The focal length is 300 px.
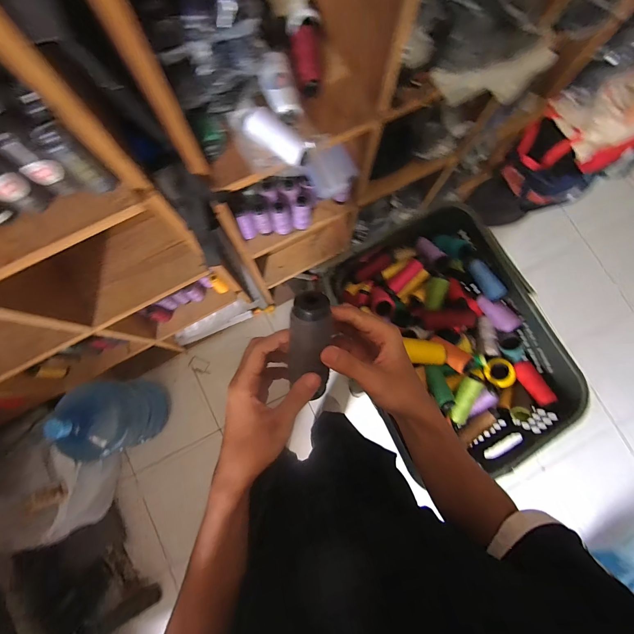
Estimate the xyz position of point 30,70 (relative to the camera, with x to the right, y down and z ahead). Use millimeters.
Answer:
(-275, -237, 292)

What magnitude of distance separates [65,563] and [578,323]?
247.4 centimetres

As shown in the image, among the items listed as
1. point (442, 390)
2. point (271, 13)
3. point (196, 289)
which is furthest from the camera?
point (196, 289)

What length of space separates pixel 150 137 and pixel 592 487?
1893mm

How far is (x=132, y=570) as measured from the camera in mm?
1248

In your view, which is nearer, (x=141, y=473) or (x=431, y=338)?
(x=431, y=338)

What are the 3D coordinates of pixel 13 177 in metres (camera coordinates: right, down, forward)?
(-0.403, -0.185, 0.404)

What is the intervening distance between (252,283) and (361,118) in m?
0.80

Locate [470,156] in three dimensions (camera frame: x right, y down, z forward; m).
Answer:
(0.436, -0.456, 0.866)

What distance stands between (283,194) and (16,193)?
1.549 ft

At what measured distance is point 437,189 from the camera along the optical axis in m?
1.05

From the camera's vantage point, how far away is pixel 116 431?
103.4 centimetres

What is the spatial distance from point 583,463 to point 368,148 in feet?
5.09

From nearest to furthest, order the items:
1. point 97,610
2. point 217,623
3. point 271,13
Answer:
point 217,623 < point 271,13 < point 97,610

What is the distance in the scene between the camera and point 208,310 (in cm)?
117.0

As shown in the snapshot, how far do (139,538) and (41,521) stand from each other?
16.68 inches

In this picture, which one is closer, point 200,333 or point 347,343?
point 347,343

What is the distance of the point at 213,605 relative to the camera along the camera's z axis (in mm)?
272

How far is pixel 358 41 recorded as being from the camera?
49.5cm

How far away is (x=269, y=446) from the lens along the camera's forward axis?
0.27 metres

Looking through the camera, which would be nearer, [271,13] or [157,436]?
[271,13]

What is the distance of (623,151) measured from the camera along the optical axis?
1.01 meters

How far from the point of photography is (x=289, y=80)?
519 mm
